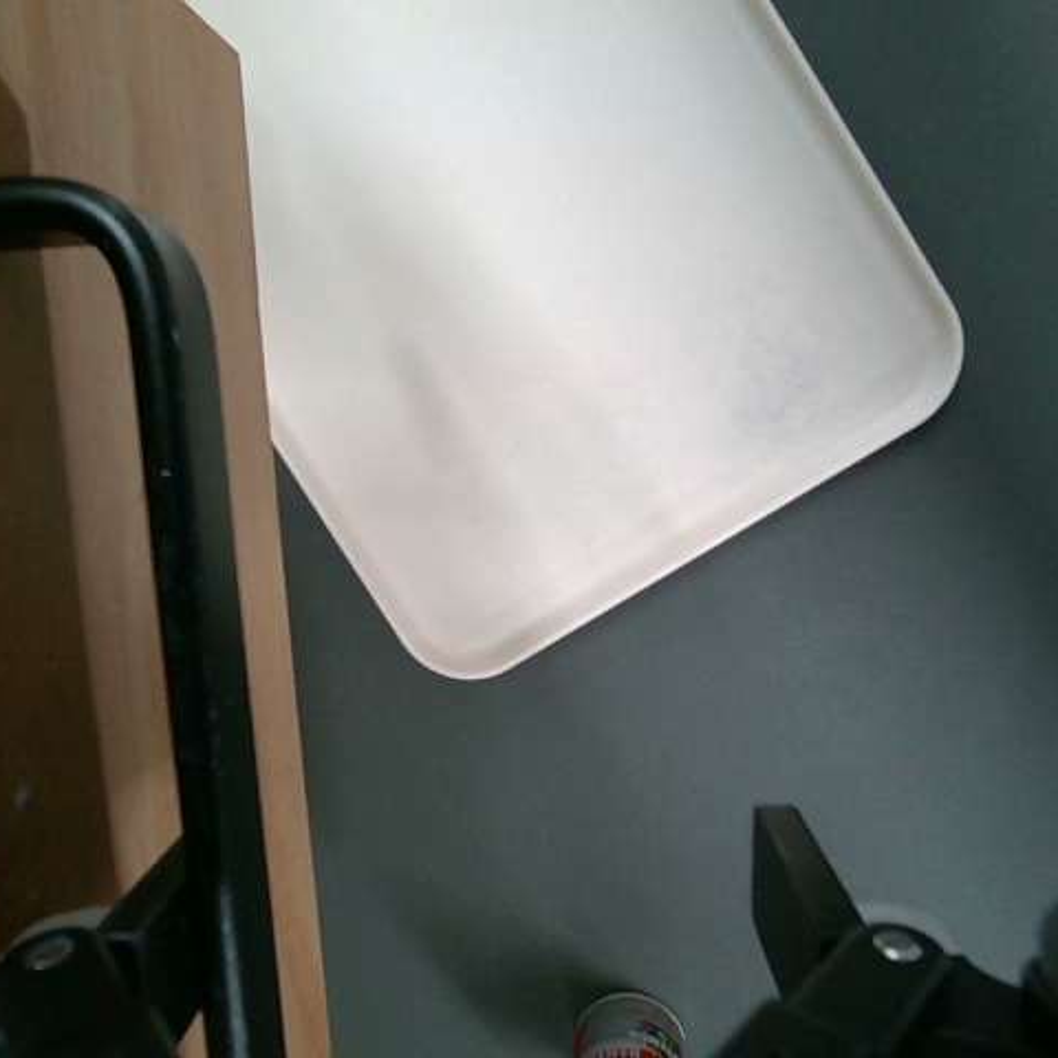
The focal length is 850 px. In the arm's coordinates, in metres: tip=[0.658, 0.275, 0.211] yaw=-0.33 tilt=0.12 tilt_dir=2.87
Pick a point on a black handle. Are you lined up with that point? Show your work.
Black handle: at (197, 640)
Spot straight below the gripper: (587, 581)
Gap right in the image ≈ -0.032 m
Gap up in the image ≈ 0.045 m, after correcting for the viewing angle (in raw pixels, the point is below the landing spot)
Image right, in the arm's axes = (cos(yaw), sin(yaw)) = (cos(-0.33), sin(-0.33)) = (0.946, -0.324)
Image up, in the arm's axes = (-sin(yaw), cos(yaw)) = (0.324, 0.946)
Move = gap right × image right + gap up × image up = -0.032 × (0.946, -0.324) + 0.045 × (0.324, 0.946) = (-0.016, 0.053) m
New position = tip + move = (0.658, 0.275) + (-0.016, 0.053) = (0.642, 0.328) m
Distance to move = √((-0.016)² + 0.053²) = 0.055 m
Lined up (within 0.02 m)? 0.055 ≥ 0.02, so no
